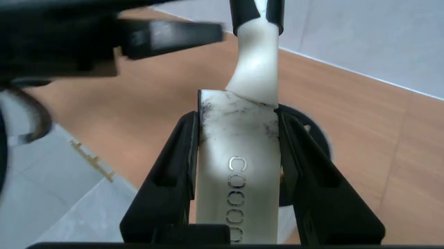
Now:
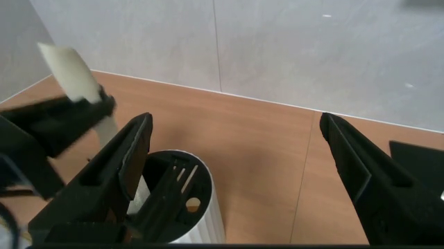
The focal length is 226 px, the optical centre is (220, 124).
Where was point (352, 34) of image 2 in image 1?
out of view
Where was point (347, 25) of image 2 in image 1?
out of view
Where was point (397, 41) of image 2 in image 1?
out of view
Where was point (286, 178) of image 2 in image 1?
[372, 161]
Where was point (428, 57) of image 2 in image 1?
out of view
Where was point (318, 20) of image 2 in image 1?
out of view
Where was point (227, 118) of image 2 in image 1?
[304, 83]
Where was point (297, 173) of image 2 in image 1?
[386, 158]
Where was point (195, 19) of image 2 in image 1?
out of view
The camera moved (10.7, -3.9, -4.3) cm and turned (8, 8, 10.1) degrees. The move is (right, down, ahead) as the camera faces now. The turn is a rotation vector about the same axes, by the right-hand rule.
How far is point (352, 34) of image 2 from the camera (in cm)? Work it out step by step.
In image 1: out of view, so can't triangulate
Estimated depth: about 50.8 cm
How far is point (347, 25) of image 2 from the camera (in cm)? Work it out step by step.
In image 1: out of view, so can't triangulate
Estimated depth: about 49.9 cm
